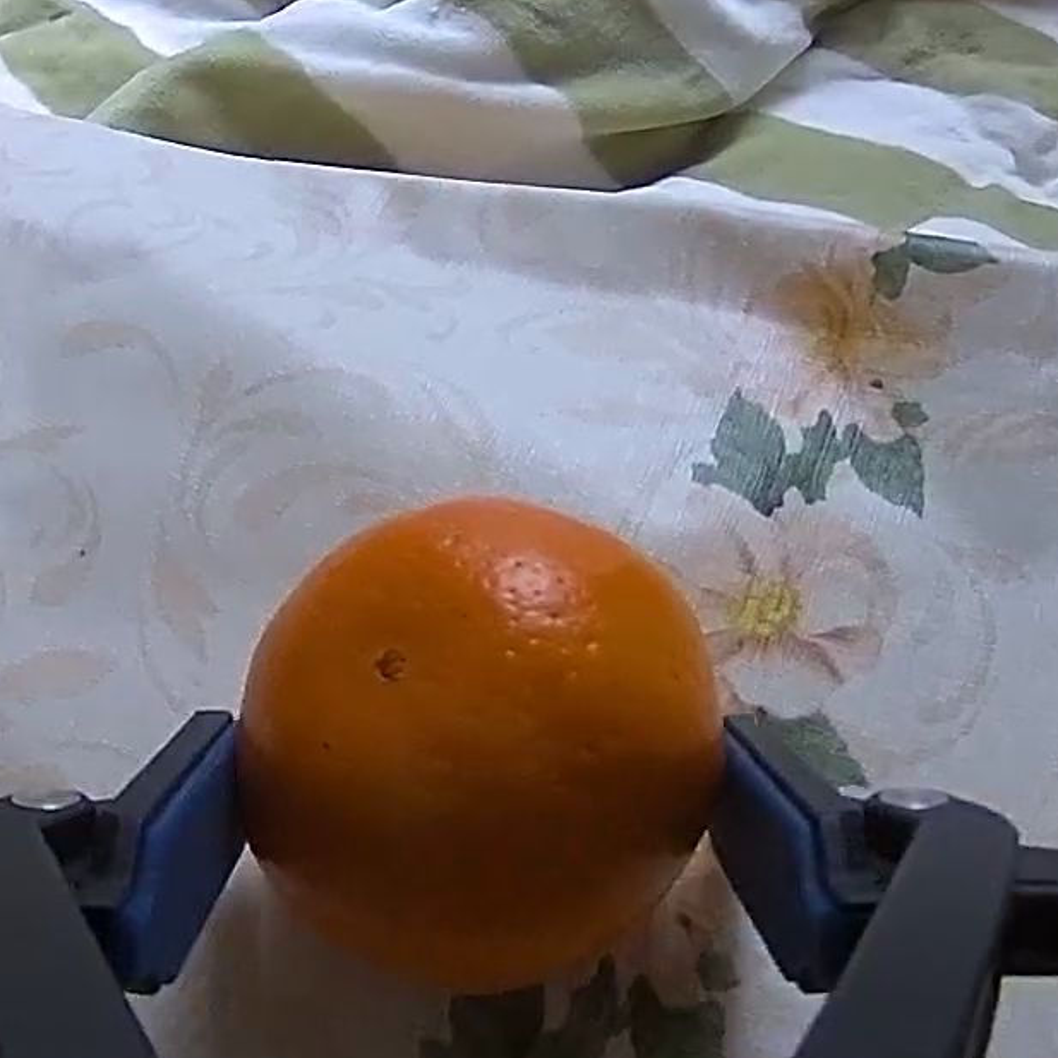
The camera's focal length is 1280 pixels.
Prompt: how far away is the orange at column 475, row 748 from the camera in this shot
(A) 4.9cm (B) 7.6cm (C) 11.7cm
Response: C

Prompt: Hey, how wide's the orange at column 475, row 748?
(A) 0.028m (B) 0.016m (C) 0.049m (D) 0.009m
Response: C

